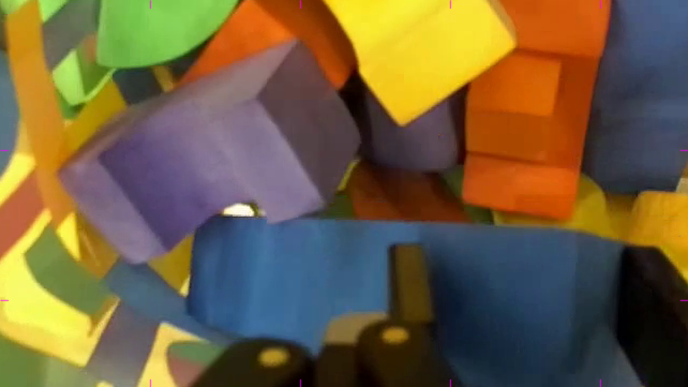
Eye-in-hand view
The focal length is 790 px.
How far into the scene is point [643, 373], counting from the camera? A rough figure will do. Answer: 15 cm.
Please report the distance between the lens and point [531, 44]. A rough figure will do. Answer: 22 cm or so.
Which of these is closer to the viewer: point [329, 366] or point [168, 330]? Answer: That would be point [329, 366].
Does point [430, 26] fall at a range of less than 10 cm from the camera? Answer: No.
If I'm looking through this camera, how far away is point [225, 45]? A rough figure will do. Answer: Close to 23 cm.
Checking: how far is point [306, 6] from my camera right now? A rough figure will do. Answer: Its depth is about 22 cm.
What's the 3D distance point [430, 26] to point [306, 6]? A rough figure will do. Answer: Around 5 cm, point to point.
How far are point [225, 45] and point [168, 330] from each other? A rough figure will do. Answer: approx 8 cm
